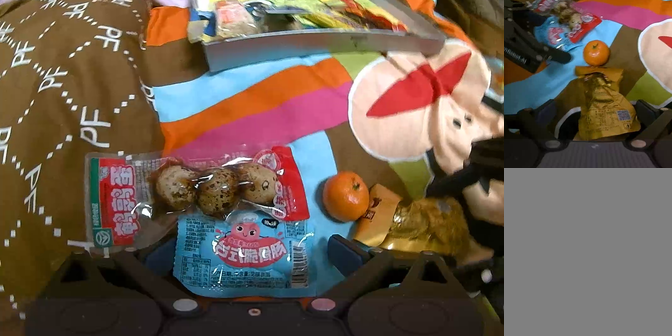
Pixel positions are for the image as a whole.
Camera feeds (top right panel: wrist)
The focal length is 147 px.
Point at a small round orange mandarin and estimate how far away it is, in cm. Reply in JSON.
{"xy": [596, 53], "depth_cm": 18.7}
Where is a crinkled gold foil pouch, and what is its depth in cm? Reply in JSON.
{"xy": [606, 114], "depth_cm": 12.8}
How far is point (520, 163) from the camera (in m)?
0.04
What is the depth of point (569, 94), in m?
0.16
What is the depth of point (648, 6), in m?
0.20
